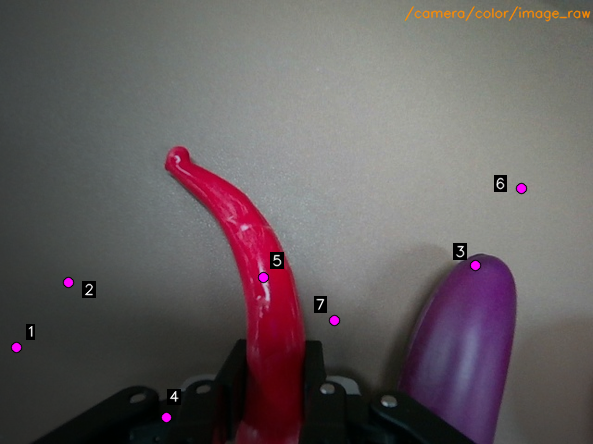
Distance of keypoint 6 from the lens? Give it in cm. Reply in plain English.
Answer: The distance between the lens and keypoint 6 is 18.4cm.
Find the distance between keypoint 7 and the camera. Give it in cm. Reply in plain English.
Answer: Seen from the camera, keypoint 7 lies at a depth of 16.4cm.
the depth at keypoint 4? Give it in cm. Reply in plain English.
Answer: The picture puts keypoint 4 at a depth of 11.0cm.
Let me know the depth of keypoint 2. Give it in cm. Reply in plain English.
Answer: From the lens, keypoint 2 is about 15.3cm away.
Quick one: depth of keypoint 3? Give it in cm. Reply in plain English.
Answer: Keypoint 3 appears at a camera distance of 15.3cm.
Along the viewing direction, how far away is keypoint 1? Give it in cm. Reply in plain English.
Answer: Looking through the camera, keypoint 1 is about 14.7cm away.
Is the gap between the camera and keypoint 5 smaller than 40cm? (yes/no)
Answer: Yes
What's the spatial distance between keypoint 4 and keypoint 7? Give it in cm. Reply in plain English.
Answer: The vector from keypoint 4 to keypoint 7 has a length of 8.0cm.
